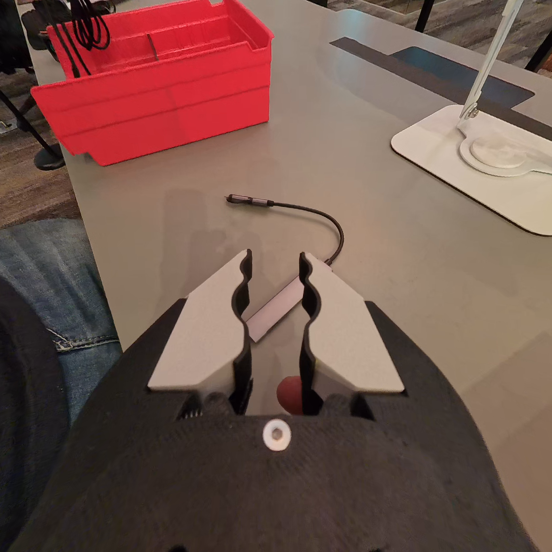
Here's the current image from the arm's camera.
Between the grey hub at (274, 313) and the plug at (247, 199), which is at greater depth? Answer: The plug
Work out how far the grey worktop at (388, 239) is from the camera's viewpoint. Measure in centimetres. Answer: Around 25.7 centimetres
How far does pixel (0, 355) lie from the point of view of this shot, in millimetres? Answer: Around 203 millimetres
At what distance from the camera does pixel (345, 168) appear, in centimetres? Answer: Around 31.6 centimetres
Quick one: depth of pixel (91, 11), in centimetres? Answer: Around 32.5 centimetres
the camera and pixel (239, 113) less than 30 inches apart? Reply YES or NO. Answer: YES
